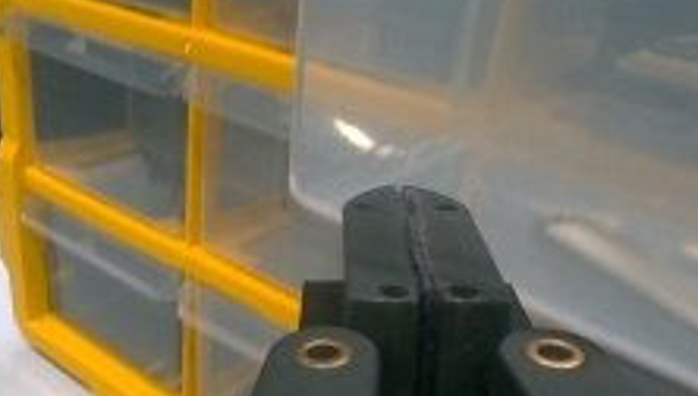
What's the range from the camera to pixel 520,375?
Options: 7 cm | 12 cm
7 cm
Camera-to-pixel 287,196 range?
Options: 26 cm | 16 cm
26 cm
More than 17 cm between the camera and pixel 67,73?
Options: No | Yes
Yes
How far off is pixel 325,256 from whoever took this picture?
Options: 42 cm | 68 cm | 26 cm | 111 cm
26 cm
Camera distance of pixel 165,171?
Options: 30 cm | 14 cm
30 cm
